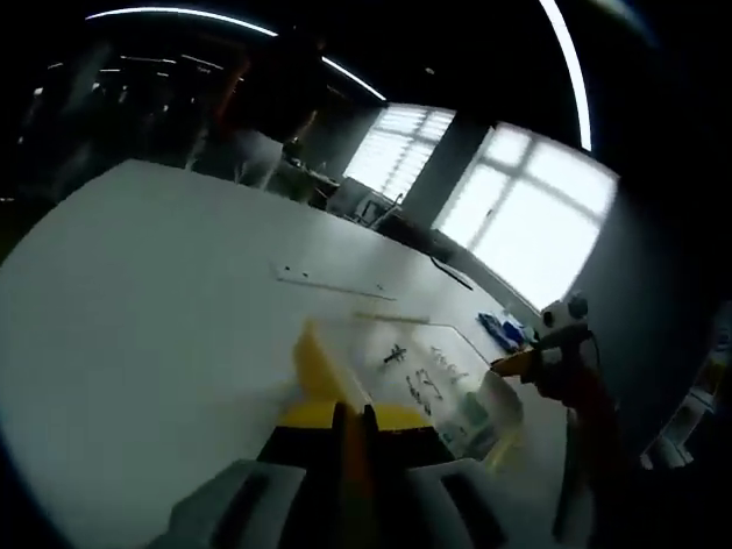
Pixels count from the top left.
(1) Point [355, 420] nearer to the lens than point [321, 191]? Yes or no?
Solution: yes
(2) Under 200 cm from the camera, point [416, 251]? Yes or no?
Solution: yes
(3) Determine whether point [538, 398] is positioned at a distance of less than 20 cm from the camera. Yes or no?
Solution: no
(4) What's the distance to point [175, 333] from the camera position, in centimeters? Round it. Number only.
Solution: 18
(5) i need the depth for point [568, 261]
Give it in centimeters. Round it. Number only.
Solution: 169
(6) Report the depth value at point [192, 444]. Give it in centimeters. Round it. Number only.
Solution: 11
